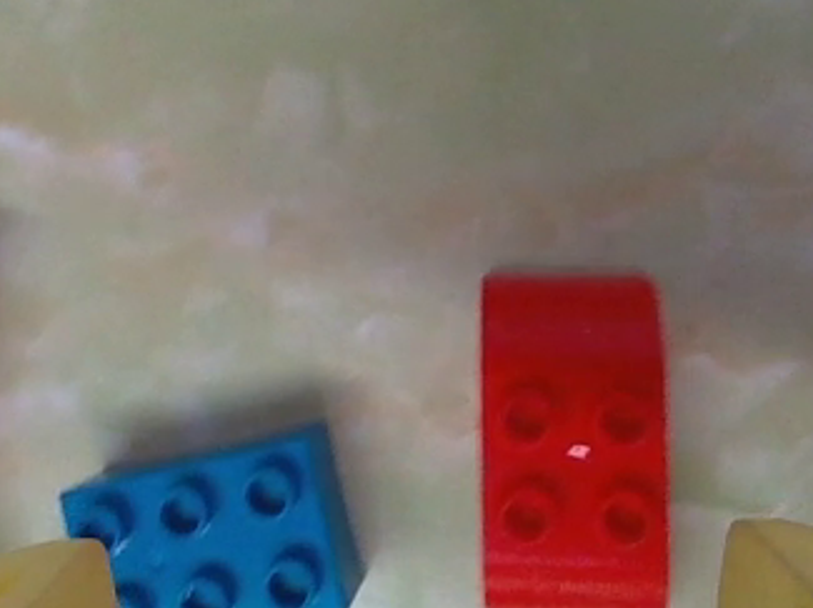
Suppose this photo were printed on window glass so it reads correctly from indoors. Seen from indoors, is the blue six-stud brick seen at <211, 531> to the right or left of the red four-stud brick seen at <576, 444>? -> left
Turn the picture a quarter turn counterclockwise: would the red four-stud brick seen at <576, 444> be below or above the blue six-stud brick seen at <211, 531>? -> above
